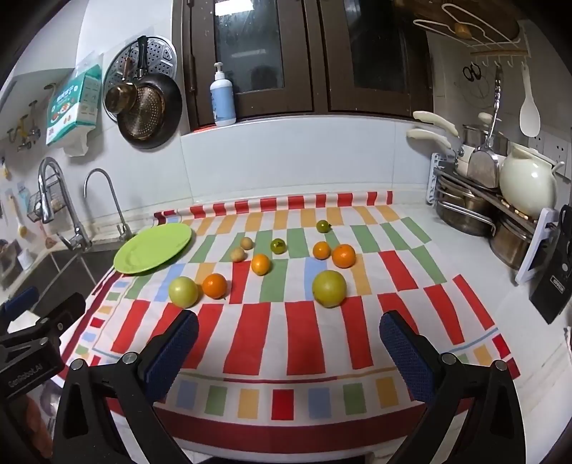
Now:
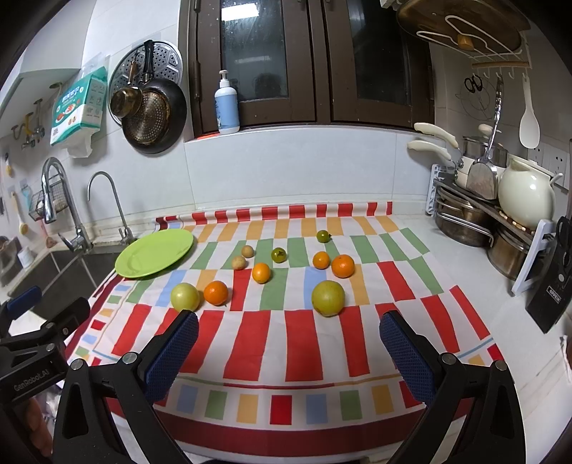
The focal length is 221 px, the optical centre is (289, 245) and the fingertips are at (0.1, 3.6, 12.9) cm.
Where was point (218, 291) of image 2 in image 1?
[217, 284]
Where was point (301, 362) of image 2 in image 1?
[302, 355]
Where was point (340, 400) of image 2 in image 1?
[343, 393]
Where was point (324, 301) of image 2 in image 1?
[325, 291]
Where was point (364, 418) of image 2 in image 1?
[368, 411]
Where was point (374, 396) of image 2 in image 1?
[378, 389]
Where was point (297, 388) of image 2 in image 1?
[299, 381]
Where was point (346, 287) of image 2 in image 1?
[347, 277]
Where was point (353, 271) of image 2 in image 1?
[354, 261]
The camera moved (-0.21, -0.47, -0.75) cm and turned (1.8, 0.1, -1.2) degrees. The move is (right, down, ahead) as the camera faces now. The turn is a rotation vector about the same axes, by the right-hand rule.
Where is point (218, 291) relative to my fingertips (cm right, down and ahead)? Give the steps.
In image 1: (217, 284)
Lens distortion: small
Corrected for the turn = (217, 284) rotated by (-1.8, -0.1, 1.2) degrees = (215, 290)
Shift in x = 215 − 218 = -3 px, too small to triangulate
Estimated depth ≈ 32.4 cm
Right of the camera ≈ -10.9 cm
Down from the camera ≈ 7.1 cm
From the fingertips = (right, down, depth) − fingertips = (-10.9, 7.1, 32.4) − (0.1, 3.6, 12.9) = (-11.0, 3.5, 19.5) cm
Would the fingertips close on that exact spot? no
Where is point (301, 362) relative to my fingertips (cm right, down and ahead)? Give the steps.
In image 1: (302, 355)
Lens distortion: too large to triangulate
Estimated depth ≈ 24.4 cm
Right of the camera ≈ 1.5 cm
Down from the camera ≈ 14.4 cm
From the fingertips = (right, down, depth) − fingertips = (1.5, 14.4, 24.4) − (0.1, 3.6, 12.9) = (1.4, 10.8, 11.5) cm
Would the fingertips close on that exact spot? no
